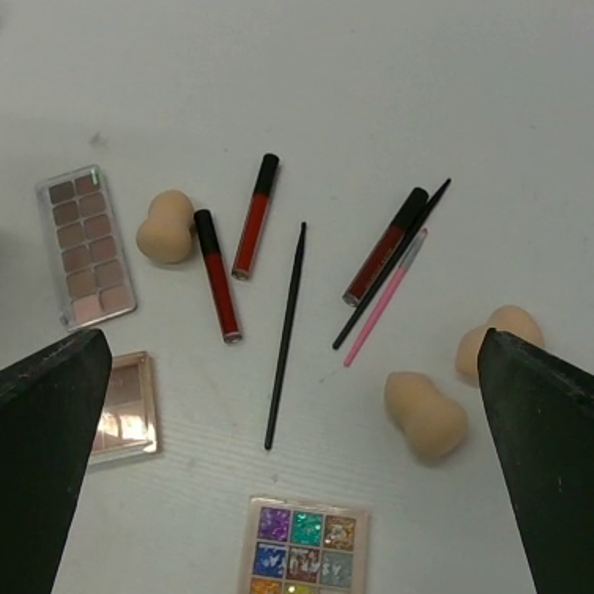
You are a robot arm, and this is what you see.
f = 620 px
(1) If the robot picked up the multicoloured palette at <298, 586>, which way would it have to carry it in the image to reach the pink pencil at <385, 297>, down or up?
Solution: up
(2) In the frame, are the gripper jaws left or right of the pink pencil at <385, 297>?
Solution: left
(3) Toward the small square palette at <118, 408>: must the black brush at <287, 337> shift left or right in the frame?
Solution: left
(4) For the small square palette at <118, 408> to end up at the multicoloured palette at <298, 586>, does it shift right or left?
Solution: right
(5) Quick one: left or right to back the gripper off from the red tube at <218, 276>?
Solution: right
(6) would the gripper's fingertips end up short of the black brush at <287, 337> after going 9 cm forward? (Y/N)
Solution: Y
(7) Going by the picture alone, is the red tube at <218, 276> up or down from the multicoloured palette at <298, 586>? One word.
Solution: up
